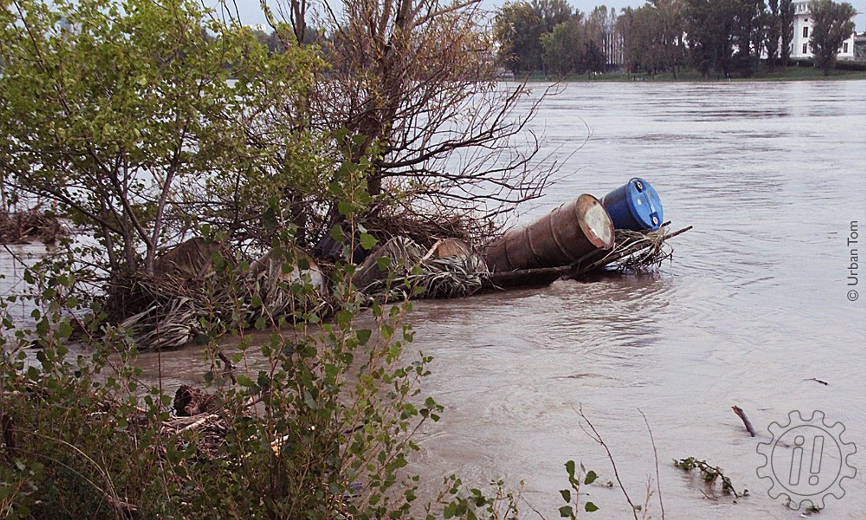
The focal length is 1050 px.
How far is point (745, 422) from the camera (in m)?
6.31
